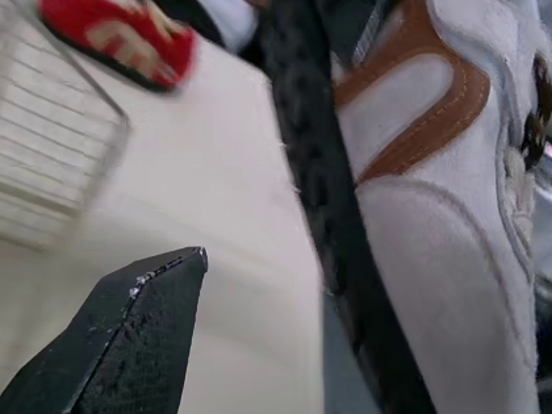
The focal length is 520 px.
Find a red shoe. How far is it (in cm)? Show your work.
Pixel: (130, 38)
Edges: (98, 60), (130, 4)
Span in the image = √((130 - 98)² + (60 - 4)²) = 64 px
Actual span ≈ 6.1 cm
Depth = focal length · actual span / span in the image = 520 · 6.1 / 64 = 49.6 cm
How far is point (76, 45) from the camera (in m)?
0.483
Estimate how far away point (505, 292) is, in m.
0.106
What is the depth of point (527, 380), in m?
0.105
